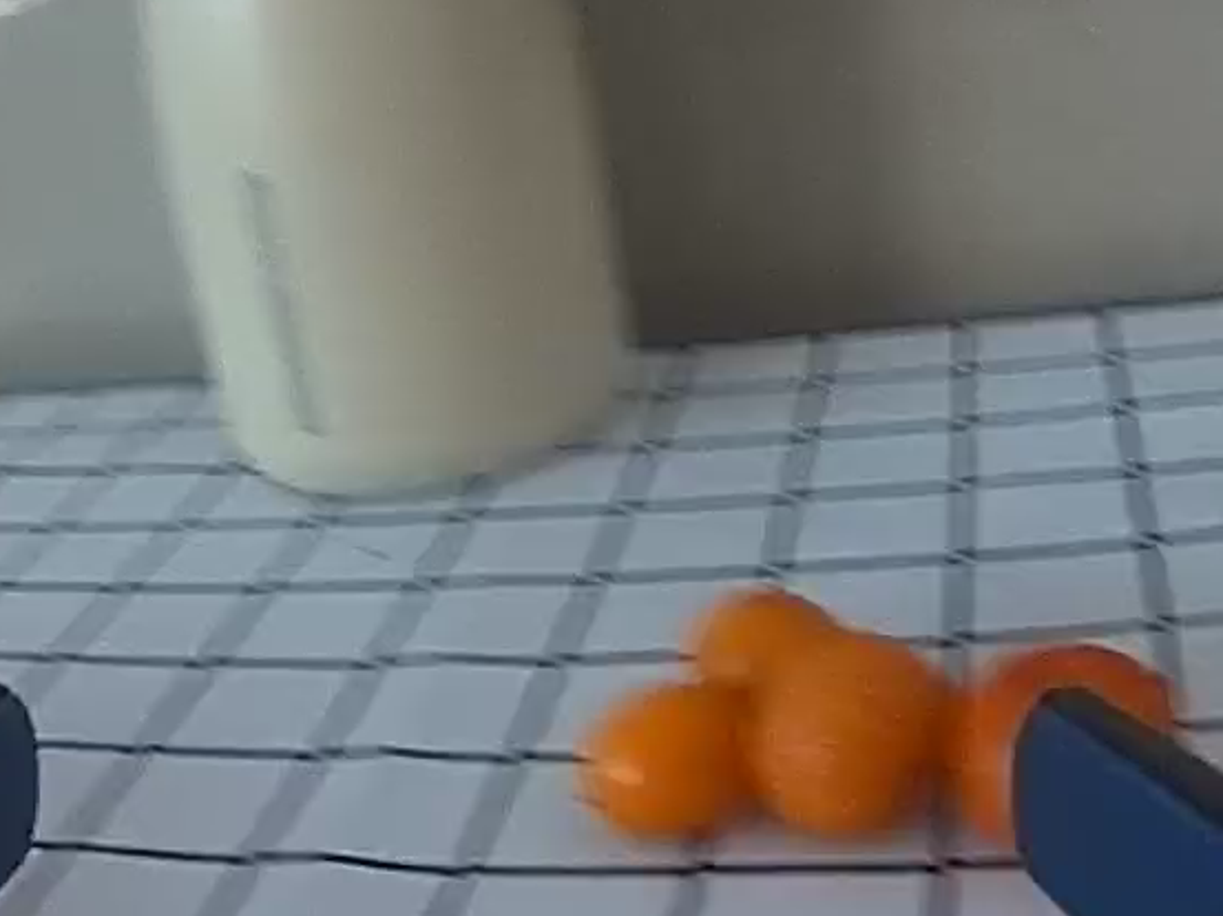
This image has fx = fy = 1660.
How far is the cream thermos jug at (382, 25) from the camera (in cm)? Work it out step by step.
Real size ≈ 12.5 cm
Endpoints: (147, 54), (569, 3)
Size in pixels = √((569 − 147)² + (54 − 3)²) = 425 px
Depth = focal length × real size ÷ size in pixels = 1660 × 12.5 ÷ 425 = 48.8 cm
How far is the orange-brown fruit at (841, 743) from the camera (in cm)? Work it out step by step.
Real size ≈ 3.9 cm
Endpoints: (811, 834), (877, 637)
Size in pixels = √((877 − 811)² + (834 − 637)²) = 208 px
Depth = focal length × real size ÷ size in pixels = 1660 × 3.9 ÷ 208 = 31.1 cm
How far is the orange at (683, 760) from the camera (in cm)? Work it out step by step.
Real size ≈ 3.2 cm
Endpoints: (582, 760), (746, 760)
Size in pixels = 746 − 582 = 164 px
Depth = focal length × real size ÷ size in pixels = 1660 × 3.2 ÷ 164 = 32.4 cm
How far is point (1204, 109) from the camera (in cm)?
52.4
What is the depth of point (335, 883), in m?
0.317
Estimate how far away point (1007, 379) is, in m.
0.488
